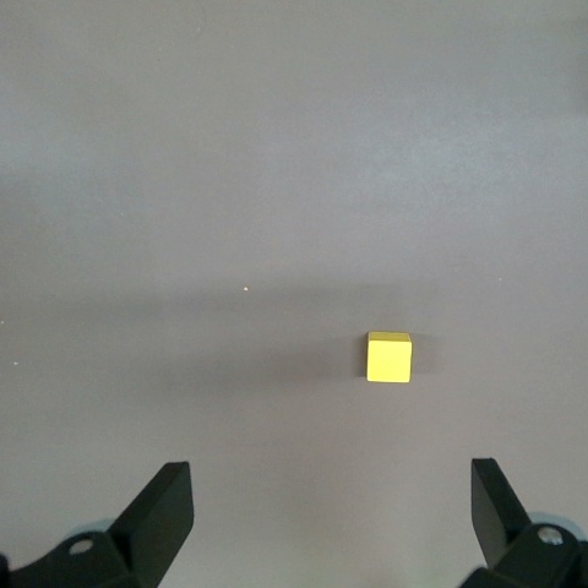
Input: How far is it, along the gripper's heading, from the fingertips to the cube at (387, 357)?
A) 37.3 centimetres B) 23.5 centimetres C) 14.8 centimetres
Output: A
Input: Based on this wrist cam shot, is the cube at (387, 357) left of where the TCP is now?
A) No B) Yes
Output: A
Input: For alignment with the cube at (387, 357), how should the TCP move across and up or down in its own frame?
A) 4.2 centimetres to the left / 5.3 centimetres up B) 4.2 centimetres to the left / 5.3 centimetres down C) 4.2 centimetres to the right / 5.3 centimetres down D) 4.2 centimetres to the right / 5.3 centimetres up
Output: C
